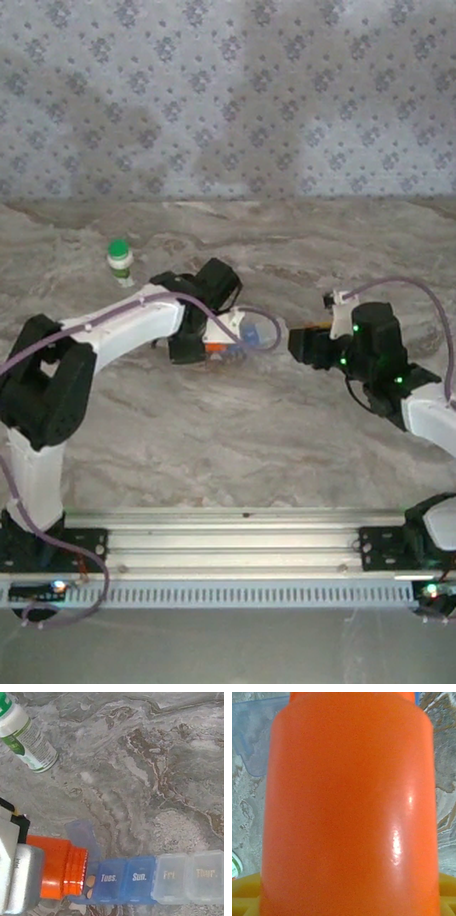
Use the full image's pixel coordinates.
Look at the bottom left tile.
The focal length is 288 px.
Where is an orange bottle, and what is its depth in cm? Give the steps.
Pixel: (56, 877)
Edge pixels: (51, 899), (58, 838)
Size in pixels = √((58 - 51)² + (899 - 838)²) = 61 px
Real size ≈ 5.0 cm
Distance = focal length × real size / size in pixels = 288 × 5.0 / 61 = 23.6 cm
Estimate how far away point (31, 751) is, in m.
0.397
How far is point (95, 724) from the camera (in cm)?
44.2
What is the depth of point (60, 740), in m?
0.458
